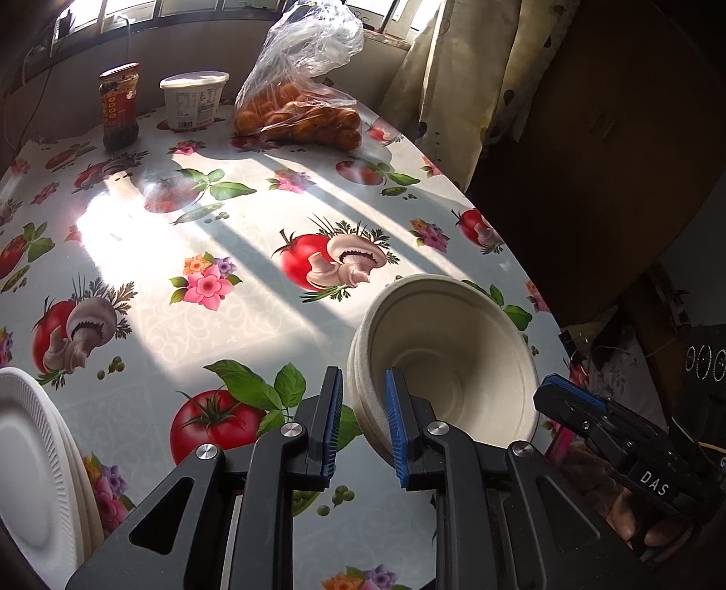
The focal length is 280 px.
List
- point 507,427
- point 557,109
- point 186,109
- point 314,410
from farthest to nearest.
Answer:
point 557,109 > point 186,109 > point 507,427 > point 314,410

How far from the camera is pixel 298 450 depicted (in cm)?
7.5

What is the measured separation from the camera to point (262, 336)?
18.6 cm

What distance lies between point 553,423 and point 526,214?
2.811 ft

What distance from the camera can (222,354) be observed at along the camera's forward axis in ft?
0.554

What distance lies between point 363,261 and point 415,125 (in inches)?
24.06

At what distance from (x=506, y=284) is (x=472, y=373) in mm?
182

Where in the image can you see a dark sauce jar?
[118,106]

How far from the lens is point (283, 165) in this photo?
12.45 inches

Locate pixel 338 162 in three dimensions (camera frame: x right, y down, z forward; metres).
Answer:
(-0.032, -0.201, 0.360)

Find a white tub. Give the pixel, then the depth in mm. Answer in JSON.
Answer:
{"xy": [192, 100], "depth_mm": 276}

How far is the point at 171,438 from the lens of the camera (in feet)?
0.414

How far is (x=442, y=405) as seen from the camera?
17.9cm

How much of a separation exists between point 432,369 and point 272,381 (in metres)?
0.110

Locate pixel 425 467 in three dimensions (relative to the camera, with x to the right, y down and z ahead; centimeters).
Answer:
(1.8, 4.6, 6.7)

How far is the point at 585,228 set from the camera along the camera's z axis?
26.57 inches

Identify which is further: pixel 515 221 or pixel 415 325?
pixel 515 221

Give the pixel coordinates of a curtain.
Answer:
[453,68]

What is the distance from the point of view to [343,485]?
0.146 meters

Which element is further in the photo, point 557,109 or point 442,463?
point 557,109
